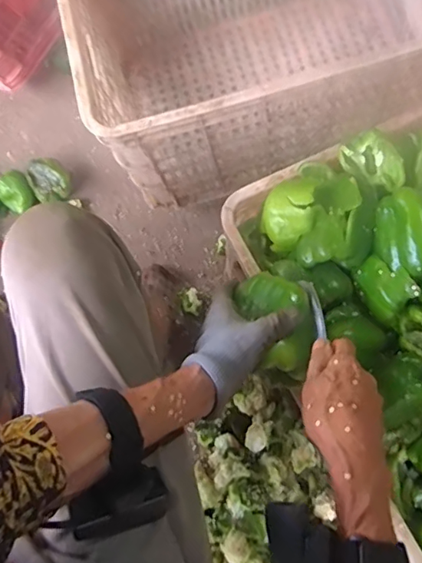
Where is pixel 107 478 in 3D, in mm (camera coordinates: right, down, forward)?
(-73, 140, 397)

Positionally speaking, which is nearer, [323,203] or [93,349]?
[93,349]

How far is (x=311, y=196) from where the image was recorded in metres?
0.603

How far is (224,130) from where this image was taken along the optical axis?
705 millimetres

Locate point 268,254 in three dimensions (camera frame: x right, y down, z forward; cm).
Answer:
(7.4, -3.6, 66.8)

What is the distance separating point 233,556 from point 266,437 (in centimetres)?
16.5

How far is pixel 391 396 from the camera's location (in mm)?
562

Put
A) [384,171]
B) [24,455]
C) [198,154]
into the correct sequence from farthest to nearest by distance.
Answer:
1. [198,154]
2. [384,171]
3. [24,455]

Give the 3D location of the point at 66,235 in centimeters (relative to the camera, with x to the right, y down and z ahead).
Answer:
(-12.4, -4.1, 45.7)

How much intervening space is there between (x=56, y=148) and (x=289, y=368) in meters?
0.739

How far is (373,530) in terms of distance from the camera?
1.208 feet

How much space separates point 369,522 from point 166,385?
0.176 meters

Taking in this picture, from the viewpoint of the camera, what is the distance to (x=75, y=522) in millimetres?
394

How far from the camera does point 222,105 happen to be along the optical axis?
0.629 meters

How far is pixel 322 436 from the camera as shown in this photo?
0.406 meters

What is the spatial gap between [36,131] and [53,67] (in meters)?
0.145

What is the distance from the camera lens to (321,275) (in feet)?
1.999

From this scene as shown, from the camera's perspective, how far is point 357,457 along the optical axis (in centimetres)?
38.8

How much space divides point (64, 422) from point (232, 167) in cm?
56.6

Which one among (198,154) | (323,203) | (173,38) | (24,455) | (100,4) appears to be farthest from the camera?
(173,38)

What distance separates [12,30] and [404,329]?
80.0 centimetres

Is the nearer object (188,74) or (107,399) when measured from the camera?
(107,399)

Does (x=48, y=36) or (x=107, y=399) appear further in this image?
(x=48, y=36)
